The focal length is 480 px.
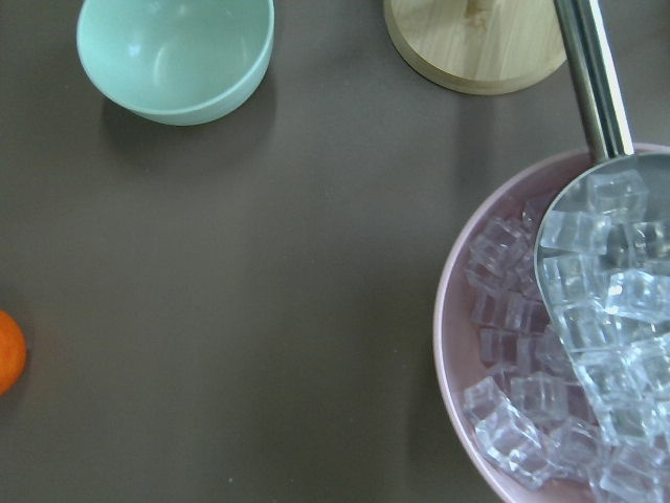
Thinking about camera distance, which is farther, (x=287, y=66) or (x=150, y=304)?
(x=287, y=66)

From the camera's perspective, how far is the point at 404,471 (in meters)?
0.31

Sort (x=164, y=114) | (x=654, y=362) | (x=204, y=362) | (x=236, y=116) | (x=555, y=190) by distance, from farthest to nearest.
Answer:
(x=236, y=116) → (x=204, y=362) → (x=164, y=114) → (x=555, y=190) → (x=654, y=362)

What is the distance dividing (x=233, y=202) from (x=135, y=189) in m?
0.08

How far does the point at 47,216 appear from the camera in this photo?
36.3cm

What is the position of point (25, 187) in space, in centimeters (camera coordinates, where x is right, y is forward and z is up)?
(-23.8, 36.9, 4.8)

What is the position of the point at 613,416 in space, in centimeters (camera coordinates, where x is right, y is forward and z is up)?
(13.4, 23.3, -8.0)

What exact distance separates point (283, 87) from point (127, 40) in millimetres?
119

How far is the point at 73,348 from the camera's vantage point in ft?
1.12

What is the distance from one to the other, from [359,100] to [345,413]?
227mm

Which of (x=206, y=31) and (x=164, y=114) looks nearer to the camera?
(x=164, y=114)

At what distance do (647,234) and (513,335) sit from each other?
9.1 centimetres

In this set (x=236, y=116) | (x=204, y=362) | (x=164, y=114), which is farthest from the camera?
(x=236, y=116)

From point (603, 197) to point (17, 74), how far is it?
43.6 cm

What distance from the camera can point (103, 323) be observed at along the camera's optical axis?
34.4 cm

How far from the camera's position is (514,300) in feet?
0.94

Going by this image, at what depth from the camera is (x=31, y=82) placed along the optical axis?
38.8 centimetres

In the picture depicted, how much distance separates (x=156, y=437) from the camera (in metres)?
0.33

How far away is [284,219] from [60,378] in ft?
0.63

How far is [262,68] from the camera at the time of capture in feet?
1.09

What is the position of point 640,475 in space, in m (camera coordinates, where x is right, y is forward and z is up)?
(0.147, 0.233, -0.109)

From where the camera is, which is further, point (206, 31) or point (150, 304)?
point (206, 31)

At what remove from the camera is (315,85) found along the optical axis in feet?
1.22
